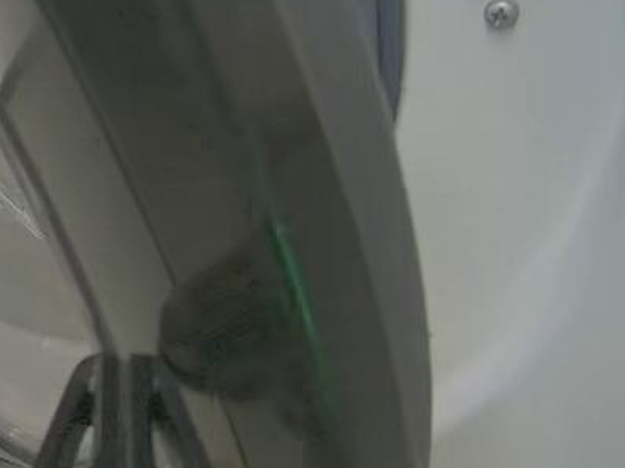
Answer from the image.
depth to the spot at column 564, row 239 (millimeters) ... 250
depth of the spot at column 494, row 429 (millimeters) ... 292
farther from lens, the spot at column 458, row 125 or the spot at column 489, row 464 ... spot at column 489, row 464
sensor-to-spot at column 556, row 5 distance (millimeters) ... 221
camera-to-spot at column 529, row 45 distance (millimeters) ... 230
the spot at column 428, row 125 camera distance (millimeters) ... 254
